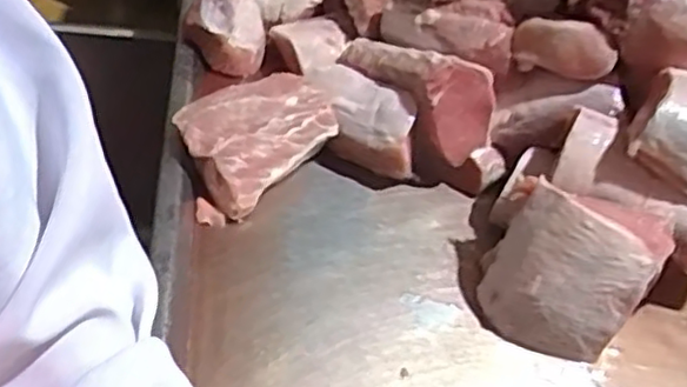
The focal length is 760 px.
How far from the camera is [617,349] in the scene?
0.79 meters

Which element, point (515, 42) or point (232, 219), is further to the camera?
point (515, 42)

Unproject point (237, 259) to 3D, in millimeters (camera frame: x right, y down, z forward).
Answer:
(-110, 68, 776)

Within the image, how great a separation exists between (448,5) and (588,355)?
417 mm

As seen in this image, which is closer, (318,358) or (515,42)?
(318,358)

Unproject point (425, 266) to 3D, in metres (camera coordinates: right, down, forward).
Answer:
(0.082, 0.077, 0.821)

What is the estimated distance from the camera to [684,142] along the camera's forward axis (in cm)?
78.2

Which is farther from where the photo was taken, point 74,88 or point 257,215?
point 257,215

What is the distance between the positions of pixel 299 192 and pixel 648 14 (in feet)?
1.35

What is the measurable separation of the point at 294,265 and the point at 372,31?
0.34 meters

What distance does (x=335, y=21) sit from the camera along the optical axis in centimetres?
101.2

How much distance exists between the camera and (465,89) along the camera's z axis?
0.87m

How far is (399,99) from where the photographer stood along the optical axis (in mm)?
887

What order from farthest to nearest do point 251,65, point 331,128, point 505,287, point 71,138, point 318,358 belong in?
point 251,65
point 331,128
point 505,287
point 318,358
point 71,138

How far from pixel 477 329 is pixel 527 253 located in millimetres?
90

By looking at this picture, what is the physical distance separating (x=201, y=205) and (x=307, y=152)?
0.14 metres

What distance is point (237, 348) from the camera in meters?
0.69

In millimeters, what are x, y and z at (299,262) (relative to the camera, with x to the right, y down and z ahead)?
(-47, 72, 788)

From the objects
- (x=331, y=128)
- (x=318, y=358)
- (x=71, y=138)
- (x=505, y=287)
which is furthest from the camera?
(x=331, y=128)

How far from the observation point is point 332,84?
2.939ft

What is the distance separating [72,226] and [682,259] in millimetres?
658

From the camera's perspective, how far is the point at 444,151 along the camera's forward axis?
88.2 centimetres

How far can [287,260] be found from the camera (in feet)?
2.58
